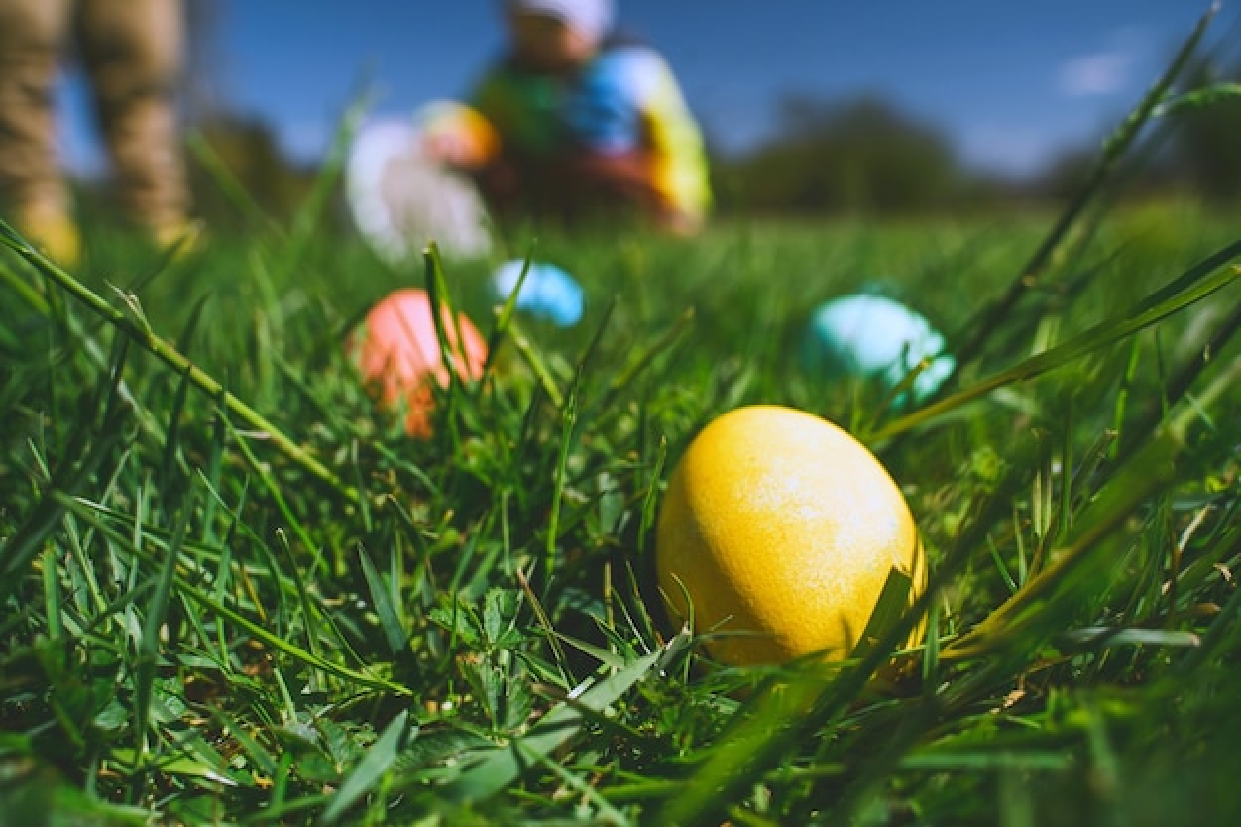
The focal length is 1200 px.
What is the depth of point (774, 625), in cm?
26.3
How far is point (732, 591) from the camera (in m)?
0.265
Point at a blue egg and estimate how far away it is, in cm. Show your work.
Location: (877, 344)
Opposite edges: (807, 326), (954, 365)
Apparent size = sqrt((954 - 807)^2 + (365 - 326)^2) = 152 px
Physical size: about 5.2 cm
Depth = focal length * physical size / apparent size = 1200 * 5.2 / 152 = 41.1 cm
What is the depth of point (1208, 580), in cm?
26.7
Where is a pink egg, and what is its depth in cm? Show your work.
Location: (413, 354)
Opposite edges: (409, 288), (421, 437)
Apparent size = sqrt((421 - 409)^2 + (437 - 288)^2) = 149 px
Physical size: about 4.7 cm
Depth = focal length * physical size / apparent size = 1200 * 4.7 / 149 = 37.9 cm
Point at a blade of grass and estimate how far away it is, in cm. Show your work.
Location: (558, 726)
Opposite edges: (449, 798), (686, 635)
Apparent size = sqrt((686 - 449)^2 + (798 - 635)^2) = 288 px
Physical size: about 5.8 cm
Depth = focal length * physical size / apparent size = 1200 * 5.8 / 288 = 24.2 cm
